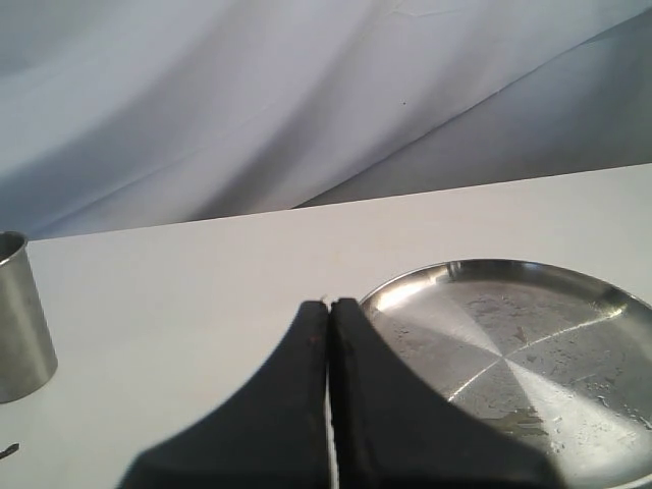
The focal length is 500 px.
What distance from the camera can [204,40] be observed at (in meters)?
0.76

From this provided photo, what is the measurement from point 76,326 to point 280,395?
1.596ft

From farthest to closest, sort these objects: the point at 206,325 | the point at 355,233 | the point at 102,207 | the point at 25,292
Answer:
the point at 102,207 → the point at 355,233 → the point at 206,325 → the point at 25,292

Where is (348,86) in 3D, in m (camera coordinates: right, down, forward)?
(0.042, -0.229, 0.846)

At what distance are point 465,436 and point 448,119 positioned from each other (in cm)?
90.2

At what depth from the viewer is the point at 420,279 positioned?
457 millimetres

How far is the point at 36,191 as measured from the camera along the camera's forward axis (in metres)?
0.78

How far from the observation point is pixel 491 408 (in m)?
0.34

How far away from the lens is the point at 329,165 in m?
0.92

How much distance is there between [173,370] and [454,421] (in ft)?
1.30

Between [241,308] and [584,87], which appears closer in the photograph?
[241,308]

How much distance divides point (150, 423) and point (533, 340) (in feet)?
0.98

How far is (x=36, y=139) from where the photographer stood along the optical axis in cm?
74.8

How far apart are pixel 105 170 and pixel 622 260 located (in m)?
0.72

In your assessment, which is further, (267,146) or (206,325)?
(267,146)

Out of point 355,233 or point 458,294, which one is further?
point 355,233

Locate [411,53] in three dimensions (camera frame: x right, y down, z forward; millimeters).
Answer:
(145, -280, 838)

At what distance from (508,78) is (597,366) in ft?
2.13

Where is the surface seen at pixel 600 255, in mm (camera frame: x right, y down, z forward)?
(281, 34, 516)

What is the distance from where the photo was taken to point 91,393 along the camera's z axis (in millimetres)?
409

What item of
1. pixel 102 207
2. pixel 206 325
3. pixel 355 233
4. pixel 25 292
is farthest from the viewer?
pixel 102 207

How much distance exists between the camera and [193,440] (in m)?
0.06

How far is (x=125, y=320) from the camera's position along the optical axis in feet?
1.63
